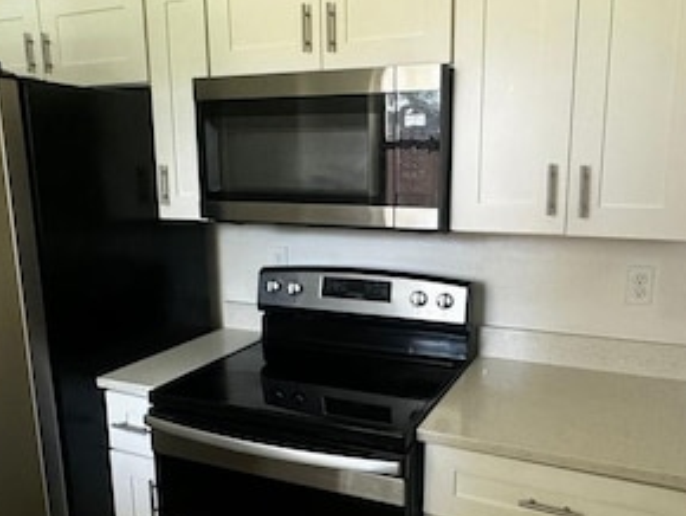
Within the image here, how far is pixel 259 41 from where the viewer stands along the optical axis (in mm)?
1763

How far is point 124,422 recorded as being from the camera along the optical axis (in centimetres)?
178

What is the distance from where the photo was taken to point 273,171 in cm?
175

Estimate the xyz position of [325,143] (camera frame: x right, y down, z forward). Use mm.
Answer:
(-39, -311, 1668)

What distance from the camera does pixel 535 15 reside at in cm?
145

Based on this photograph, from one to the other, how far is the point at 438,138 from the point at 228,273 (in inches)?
43.6

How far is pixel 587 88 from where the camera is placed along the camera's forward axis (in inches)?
56.1

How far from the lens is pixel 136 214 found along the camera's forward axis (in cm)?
191

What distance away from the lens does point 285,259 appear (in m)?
2.20

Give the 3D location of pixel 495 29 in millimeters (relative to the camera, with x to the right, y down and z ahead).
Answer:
(390, -566, 1493)

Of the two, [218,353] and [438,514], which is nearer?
[438,514]

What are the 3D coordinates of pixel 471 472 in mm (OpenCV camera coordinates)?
(305, 500, 1341)

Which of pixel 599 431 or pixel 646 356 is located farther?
pixel 646 356

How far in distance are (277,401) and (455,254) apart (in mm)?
750

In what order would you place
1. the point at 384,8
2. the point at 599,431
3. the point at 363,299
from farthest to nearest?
the point at 363,299
the point at 384,8
the point at 599,431

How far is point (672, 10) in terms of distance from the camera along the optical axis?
132 cm

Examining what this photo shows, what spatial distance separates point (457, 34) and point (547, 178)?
0.43 meters

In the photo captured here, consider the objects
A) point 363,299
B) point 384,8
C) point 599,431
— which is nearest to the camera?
point 599,431

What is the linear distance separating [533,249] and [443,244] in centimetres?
29

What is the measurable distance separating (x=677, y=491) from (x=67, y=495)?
5.18 ft

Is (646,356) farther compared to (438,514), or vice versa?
(646,356)

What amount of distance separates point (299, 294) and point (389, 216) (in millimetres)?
531

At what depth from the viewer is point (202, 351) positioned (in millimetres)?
2059
